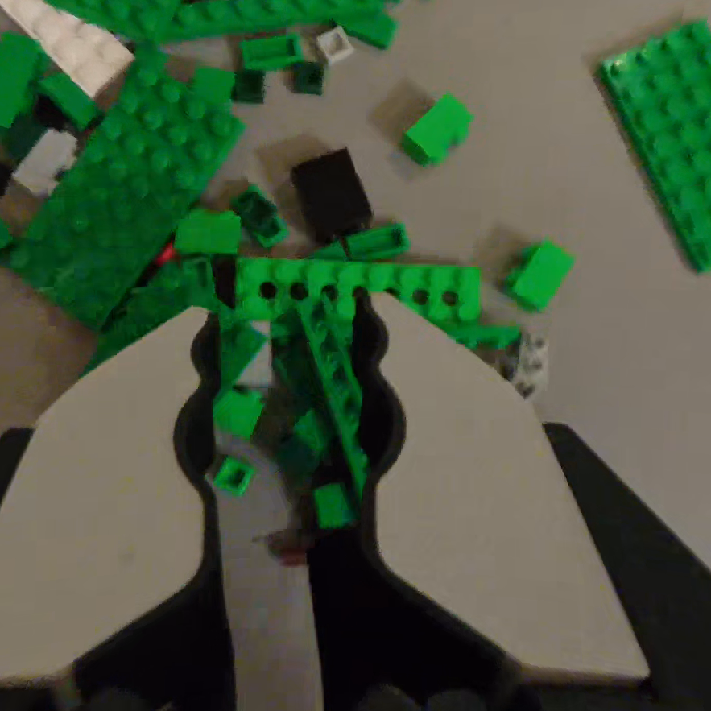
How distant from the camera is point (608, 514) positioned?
0.083 metres

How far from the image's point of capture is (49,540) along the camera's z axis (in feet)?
0.240

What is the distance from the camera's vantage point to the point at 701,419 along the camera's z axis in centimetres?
18.6

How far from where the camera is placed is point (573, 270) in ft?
0.606

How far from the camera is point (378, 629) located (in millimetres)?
73

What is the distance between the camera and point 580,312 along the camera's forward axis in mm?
184

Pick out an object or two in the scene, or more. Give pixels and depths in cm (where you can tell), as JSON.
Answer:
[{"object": "long thin green plate", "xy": [331, 389], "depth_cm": 16.2}, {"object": "dark green plate", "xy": [146, 310]}]
